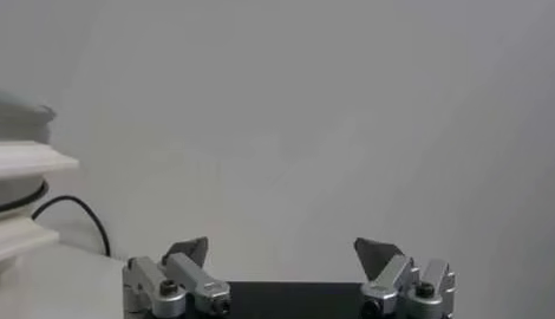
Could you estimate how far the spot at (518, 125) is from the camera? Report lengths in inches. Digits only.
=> 19.2
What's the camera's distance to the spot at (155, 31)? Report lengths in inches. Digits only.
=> 22.7
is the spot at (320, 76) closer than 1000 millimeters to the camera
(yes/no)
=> yes
